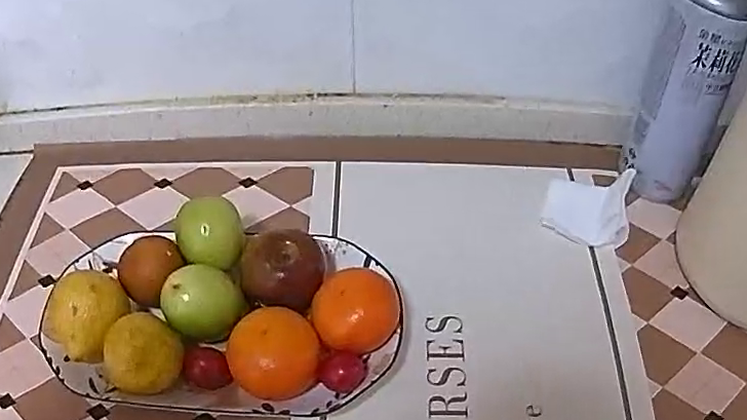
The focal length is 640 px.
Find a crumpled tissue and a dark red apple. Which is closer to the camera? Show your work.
Crumpled tissue: at (589, 210), depth ≈ 52.3 cm
Dark red apple: at (283, 268), depth ≈ 44.1 cm
Depths: 44.1 < 52.3
Closer to the camera: dark red apple
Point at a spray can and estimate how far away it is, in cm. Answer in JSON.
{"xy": [697, 76], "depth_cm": 43.0}
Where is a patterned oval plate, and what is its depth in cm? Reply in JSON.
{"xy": [308, 404], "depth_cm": 41.7}
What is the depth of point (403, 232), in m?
0.533
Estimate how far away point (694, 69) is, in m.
0.427
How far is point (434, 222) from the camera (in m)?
0.538
